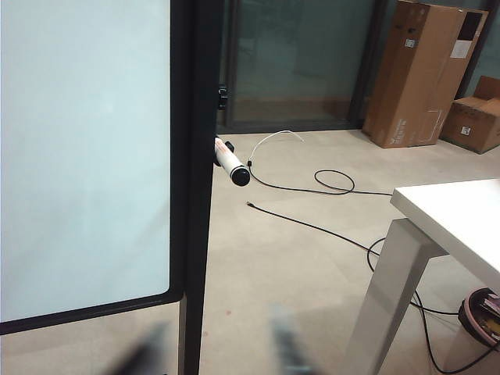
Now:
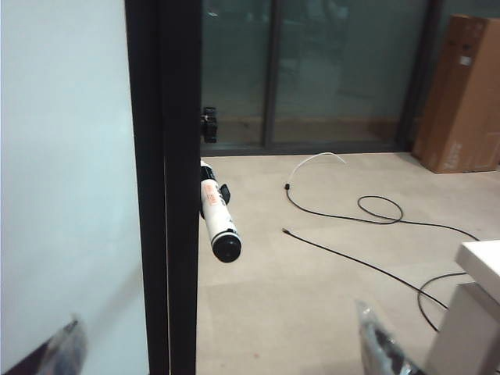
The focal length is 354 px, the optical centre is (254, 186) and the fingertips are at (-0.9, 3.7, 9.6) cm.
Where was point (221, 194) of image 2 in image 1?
[228, 147]
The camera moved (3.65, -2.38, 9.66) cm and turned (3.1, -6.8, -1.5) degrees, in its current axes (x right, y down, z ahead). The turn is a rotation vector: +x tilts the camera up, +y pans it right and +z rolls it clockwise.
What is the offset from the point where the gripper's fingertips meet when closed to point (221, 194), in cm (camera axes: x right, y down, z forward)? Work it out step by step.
Same point in image 1: (228, 147)
Lens distortion: small
Corrected for the turn = (228, 147) rotated by (-3.1, 6.8, 1.5) degrees = (271, 166)
Parallax in x = 271 - 221 = 50 px
Pixels from centre = 271 - 254 = 17 px
Depth = (focal length * move right - pixels from centre * move ahead) / parallax = (354 * 3.65 - 17 * 9.66) / 50 = (1292.1 - 164.22) / 50 = 1127.88 / 50 = 22.6 cm
Right of the camera = (x - centre x) * depth / focal length = (221 - 254) * 22.6 / 354 = -2.1 cm
Down from the camera = (y - centre y) * depth / focal length = (194 - 186) * 22.6 / 354 = 0.5 cm
Offset = (right, down, depth) - fingertips = (-2.1, 0.5, 22.6) - (-0.9, 3.7, 9.6) = (-1.2, -3.2, 13.0) cm
Between the fingers? no
